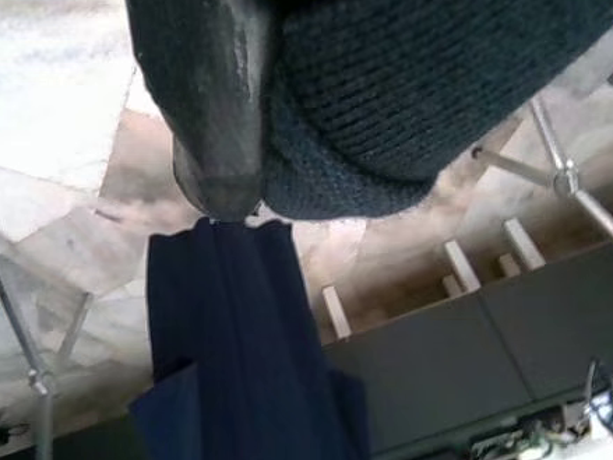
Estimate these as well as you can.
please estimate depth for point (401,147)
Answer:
7.4 centimetres.
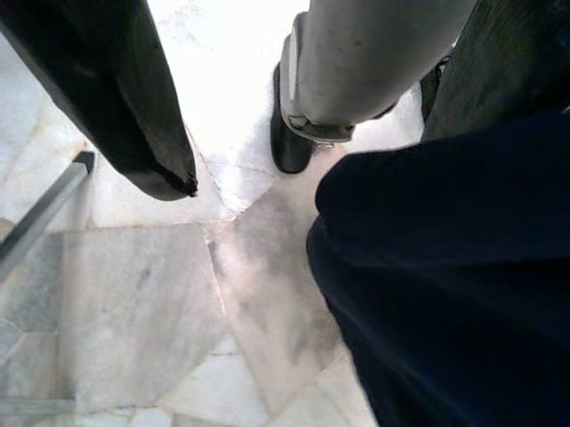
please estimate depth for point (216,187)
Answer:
60.7 centimetres.
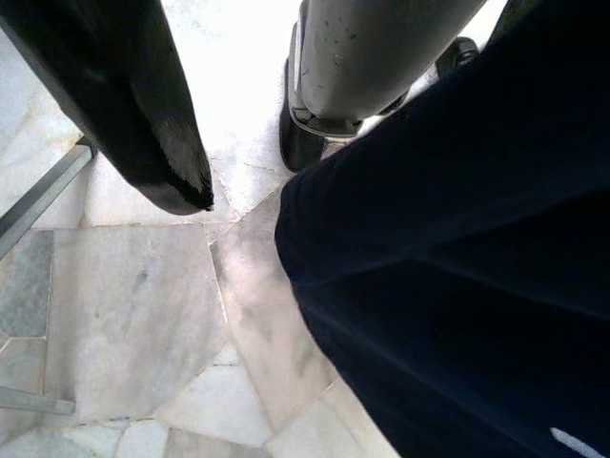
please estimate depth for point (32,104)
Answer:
56.3 centimetres.
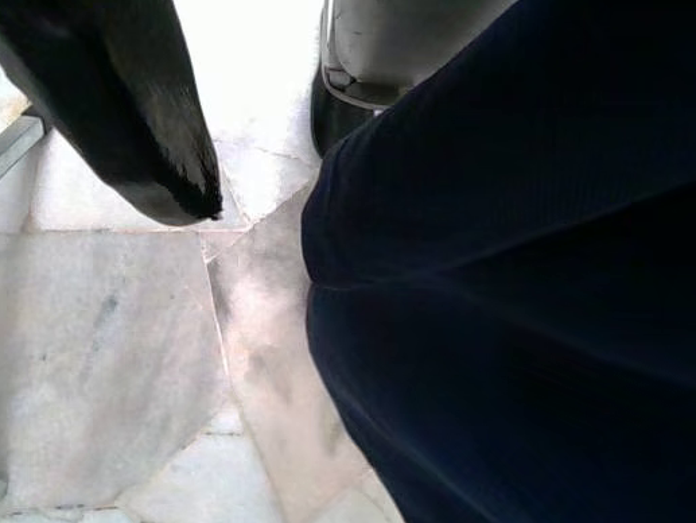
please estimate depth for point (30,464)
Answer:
58.4 centimetres.
